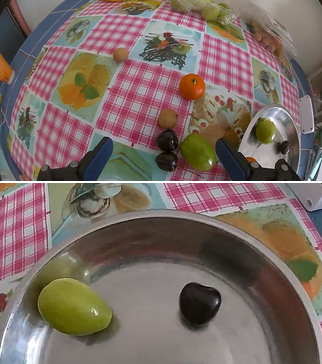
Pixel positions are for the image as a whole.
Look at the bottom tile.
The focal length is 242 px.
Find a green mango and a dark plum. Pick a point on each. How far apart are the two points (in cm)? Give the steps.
Green mango: at (74, 306), depth ≈ 16.1 cm
Dark plum: at (200, 303), depth ≈ 15.9 cm
Gap in the image plane ≈ 8.5 cm
Depth gap = 16.1 − 15.9 = 0.2 cm
Total distance = √(gap in the image plane² + depth gap²) = √(8.5² + 0.2²) = 8.5 cm
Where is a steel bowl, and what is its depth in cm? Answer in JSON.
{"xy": [272, 256], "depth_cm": 14.8}
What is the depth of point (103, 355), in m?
0.181
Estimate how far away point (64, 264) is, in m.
0.181
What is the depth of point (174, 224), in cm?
17.4
